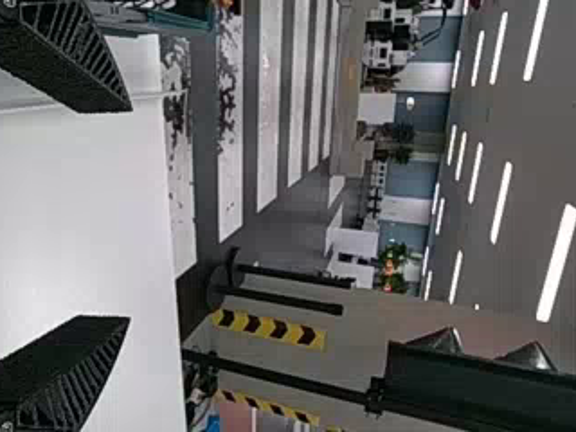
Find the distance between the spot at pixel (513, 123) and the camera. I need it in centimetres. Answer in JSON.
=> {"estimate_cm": 591.0}
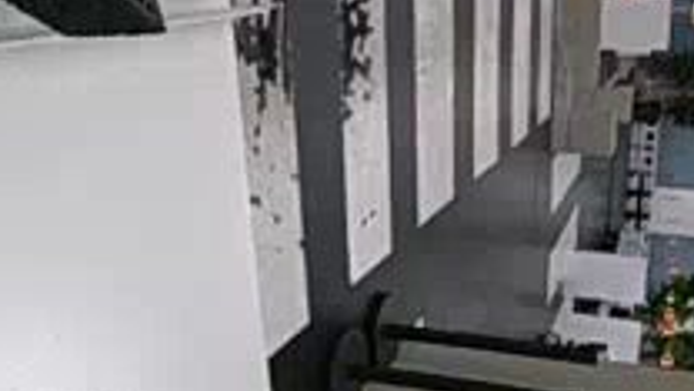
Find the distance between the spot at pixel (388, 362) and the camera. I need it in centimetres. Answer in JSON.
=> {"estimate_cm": 311.0}
